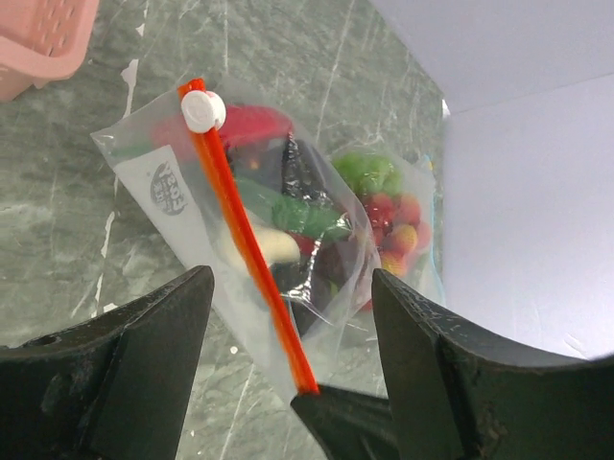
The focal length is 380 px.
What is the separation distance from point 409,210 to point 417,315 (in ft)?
1.100

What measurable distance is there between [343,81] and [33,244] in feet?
1.279

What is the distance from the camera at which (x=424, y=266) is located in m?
0.455

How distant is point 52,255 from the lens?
0.221 meters

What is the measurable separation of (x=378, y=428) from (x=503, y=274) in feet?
1.981

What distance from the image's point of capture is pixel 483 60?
2.114 feet

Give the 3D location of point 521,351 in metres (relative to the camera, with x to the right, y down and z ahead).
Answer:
(0.042, 0.023, 0.072)

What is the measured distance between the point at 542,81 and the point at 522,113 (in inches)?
2.43

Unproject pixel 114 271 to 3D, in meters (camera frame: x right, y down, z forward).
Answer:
(-0.127, 0.026, 0.247)

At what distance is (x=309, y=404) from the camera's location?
183 mm

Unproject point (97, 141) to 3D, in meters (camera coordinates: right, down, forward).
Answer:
(-0.136, -0.060, 0.243)

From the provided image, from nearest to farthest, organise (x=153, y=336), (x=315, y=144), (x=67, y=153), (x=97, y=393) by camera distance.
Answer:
1. (x=97, y=393)
2. (x=153, y=336)
3. (x=67, y=153)
4. (x=315, y=144)

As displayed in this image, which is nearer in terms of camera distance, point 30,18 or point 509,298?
point 30,18

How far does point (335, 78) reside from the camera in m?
0.463

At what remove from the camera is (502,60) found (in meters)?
0.637

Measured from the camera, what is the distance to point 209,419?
0.970 feet

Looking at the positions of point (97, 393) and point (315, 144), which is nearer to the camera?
point (97, 393)

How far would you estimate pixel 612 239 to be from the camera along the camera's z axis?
23.10 inches

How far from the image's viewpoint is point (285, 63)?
15.45 inches

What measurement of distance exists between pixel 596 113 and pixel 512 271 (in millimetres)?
303

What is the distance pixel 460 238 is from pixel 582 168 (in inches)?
9.08

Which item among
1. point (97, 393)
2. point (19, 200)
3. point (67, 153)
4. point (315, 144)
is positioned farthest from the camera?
point (315, 144)

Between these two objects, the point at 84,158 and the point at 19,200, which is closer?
the point at 19,200
